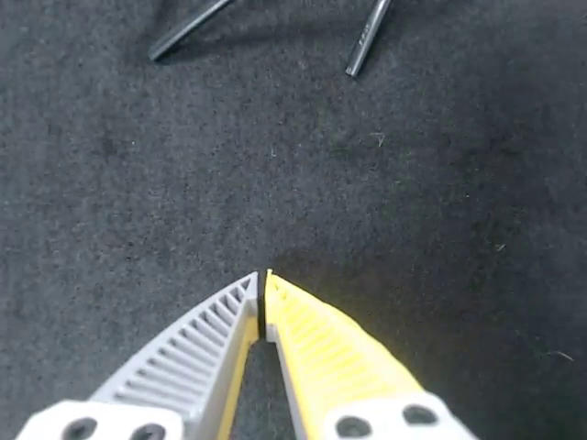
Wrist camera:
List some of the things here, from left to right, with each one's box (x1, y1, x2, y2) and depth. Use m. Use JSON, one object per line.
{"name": "black metal rod", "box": [149, 0, 234, 60], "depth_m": 0.140}
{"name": "black metal rod", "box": [346, 0, 393, 78], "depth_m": 0.134}

